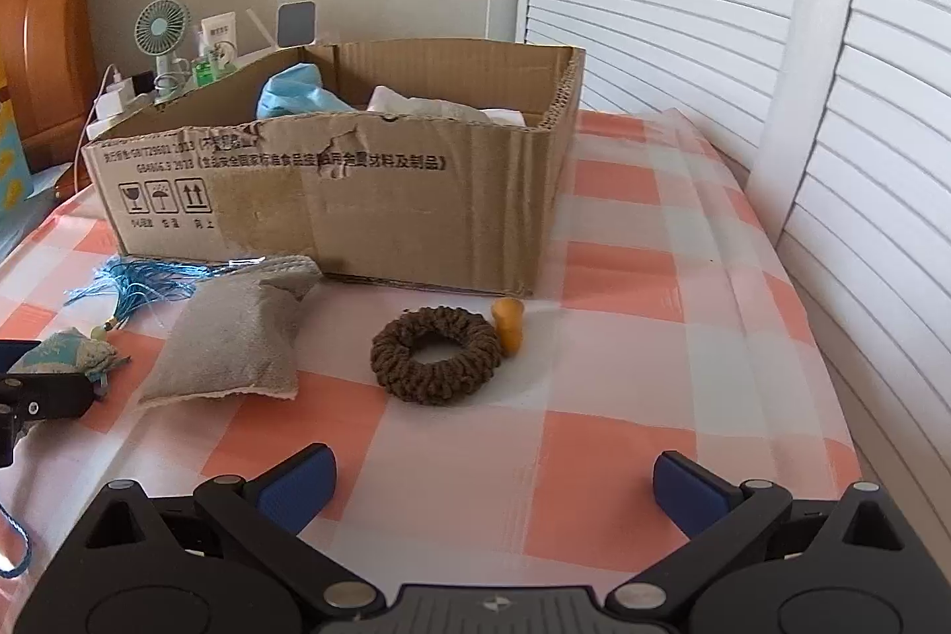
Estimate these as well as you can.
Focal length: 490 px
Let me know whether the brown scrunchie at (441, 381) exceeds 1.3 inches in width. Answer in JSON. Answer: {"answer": true}
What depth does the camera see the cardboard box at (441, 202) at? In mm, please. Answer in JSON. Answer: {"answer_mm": 183}
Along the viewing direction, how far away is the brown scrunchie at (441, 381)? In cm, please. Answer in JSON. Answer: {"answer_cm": 16.8}
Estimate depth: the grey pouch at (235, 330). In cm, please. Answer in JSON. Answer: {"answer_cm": 15.9}
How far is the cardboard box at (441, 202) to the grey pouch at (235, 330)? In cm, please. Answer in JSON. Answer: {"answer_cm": 9.0}
